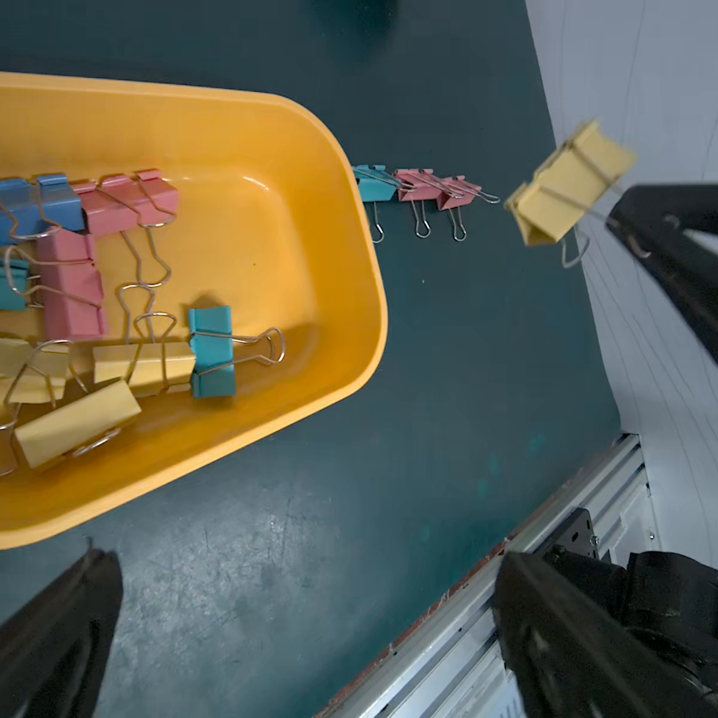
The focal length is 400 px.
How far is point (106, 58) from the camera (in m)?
0.232
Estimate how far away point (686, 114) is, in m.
0.470
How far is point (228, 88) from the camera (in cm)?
27.4
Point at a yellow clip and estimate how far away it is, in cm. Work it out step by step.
Pixel: (585, 168)
Edges: (544, 163), (589, 208)
Size in pixels = sqrt((589 - 544)^2 + (208 - 163)^2) = 64 px
Actual size ≈ 2.7 cm
Depth = focal length * actual size / size in pixels = 400 * 2.7 / 64 = 16.9 cm
